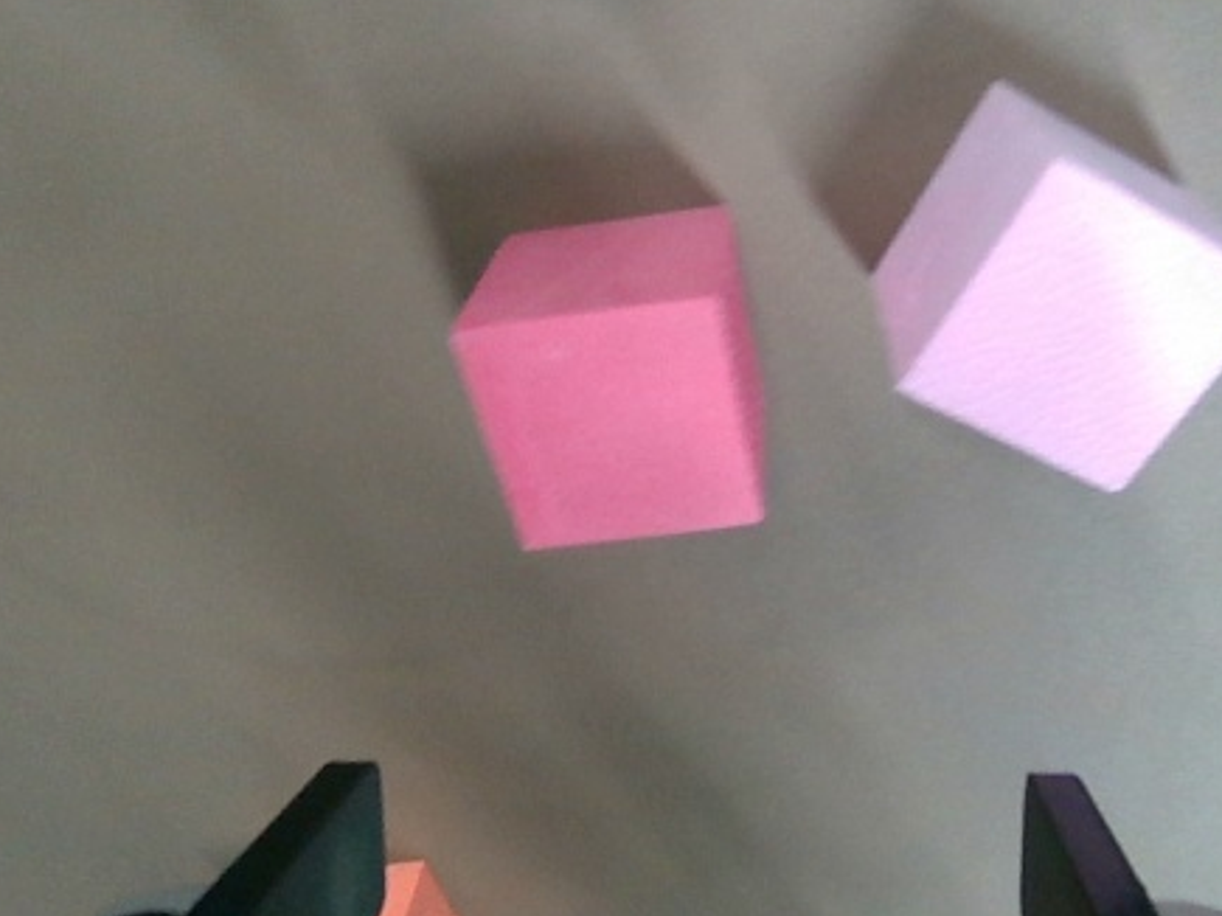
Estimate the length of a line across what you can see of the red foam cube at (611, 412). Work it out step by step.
Actual span ~ 8.2 cm
Endpoints: (586, 222), (629, 537)
Span in pixels = sqrt((629 - 586)**2 + (537 - 222)**2) = 318 px
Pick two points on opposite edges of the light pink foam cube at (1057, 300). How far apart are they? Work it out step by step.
Actual span ~ 8.4 cm
Endpoints: (913, 210), (1204, 392)
Span in pixels = sqrt((1204 - 913)**2 + (392 - 210)**2) = 343 px
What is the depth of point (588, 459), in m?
0.25
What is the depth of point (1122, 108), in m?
0.27
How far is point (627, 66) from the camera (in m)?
0.27
